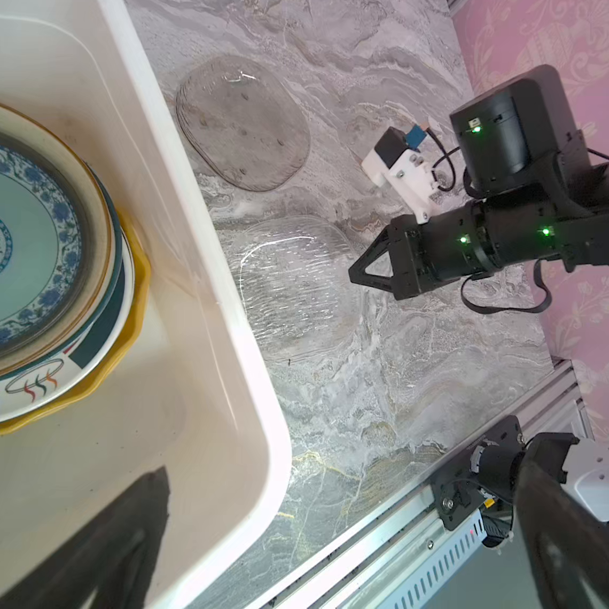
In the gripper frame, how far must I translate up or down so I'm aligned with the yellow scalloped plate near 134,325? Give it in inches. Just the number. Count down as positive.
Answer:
2.9
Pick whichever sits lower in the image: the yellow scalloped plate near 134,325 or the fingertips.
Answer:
the fingertips
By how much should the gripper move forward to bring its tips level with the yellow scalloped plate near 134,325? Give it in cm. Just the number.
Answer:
19.1
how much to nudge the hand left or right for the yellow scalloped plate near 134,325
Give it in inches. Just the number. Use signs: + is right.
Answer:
-6.6
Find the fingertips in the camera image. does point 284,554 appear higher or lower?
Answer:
lower
